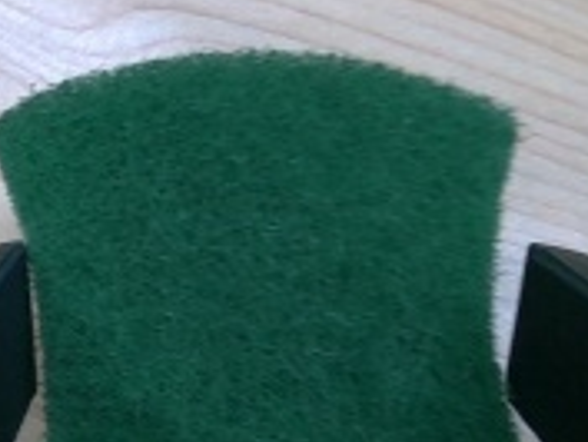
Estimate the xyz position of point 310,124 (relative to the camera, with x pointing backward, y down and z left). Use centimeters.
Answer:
(-9.9, -1.3, -0.2)

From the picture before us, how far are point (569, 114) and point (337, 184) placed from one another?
66mm

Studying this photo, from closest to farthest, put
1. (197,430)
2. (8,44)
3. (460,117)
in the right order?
(197,430)
(460,117)
(8,44)

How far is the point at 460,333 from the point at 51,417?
5.1 centimetres

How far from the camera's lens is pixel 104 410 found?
8.2cm

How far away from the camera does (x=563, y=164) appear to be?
138 millimetres

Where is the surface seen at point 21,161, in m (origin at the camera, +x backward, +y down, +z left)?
(-0.095, -0.008, 0.037)

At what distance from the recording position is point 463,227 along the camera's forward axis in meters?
0.097

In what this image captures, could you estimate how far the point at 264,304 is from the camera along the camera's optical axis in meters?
0.088

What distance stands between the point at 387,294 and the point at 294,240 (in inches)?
0.52

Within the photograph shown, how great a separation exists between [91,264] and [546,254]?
0.189 feet

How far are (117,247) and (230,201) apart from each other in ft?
0.051

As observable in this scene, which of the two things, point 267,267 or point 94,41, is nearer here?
point 267,267

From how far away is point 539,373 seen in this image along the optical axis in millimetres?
93

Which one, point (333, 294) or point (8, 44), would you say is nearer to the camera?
point (333, 294)

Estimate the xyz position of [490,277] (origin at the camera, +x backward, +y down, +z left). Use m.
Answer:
(-0.097, 0.007, -0.025)

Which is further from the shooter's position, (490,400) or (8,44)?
(8,44)

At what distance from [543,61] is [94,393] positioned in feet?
0.346

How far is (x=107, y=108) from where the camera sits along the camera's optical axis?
9.8cm

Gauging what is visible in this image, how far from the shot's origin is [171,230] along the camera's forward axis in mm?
91

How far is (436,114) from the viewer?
0.336 feet

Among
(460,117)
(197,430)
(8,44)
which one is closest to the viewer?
(197,430)

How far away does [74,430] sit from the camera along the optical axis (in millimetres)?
82
